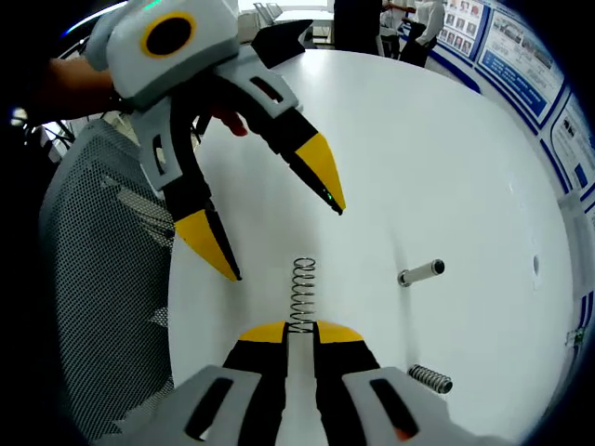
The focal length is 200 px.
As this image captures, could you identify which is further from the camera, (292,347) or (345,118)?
(345,118)

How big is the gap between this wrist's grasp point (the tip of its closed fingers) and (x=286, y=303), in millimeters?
42

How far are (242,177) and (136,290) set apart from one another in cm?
18.4

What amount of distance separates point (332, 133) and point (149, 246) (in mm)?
274

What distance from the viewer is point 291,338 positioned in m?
0.152

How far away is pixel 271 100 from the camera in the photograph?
9.5cm

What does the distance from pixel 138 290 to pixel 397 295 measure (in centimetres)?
27.6

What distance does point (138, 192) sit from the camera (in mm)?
172

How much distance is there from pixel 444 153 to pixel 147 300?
458 mm

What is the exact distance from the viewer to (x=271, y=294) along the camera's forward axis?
0.549 feet

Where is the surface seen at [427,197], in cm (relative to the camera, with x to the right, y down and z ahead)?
(15.3, -4.0, 20.1)

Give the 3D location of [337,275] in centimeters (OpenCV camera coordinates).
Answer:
(3.3, 4.1, 17.2)

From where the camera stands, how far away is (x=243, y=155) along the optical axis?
0.746 ft

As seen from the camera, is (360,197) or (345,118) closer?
(360,197)

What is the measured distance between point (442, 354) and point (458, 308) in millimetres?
53

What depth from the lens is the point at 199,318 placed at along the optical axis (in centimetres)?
15.8

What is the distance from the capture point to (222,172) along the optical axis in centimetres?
21.9

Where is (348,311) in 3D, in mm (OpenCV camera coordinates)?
(42, 72, 160)

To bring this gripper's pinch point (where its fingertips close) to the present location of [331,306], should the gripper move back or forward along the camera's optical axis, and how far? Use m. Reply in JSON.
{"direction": "forward", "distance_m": 0.037}

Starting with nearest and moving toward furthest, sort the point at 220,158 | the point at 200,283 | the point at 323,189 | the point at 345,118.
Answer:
the point at 323,189 → the point at 200,283 → the point at 220,158 → the point at 345,118

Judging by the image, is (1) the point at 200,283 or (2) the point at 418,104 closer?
(1) the point at 200,283

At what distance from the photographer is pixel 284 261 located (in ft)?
0.583

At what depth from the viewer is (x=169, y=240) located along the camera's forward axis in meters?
0.209

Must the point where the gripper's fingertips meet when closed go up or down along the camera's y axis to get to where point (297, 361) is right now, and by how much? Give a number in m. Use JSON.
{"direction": "down", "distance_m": 0.053}

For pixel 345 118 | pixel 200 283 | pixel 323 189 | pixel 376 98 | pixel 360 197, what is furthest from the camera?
pixel 376 98

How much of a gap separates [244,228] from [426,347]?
0.729 feet

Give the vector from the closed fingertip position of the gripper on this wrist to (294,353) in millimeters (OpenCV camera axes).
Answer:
(-10, 46, 21)
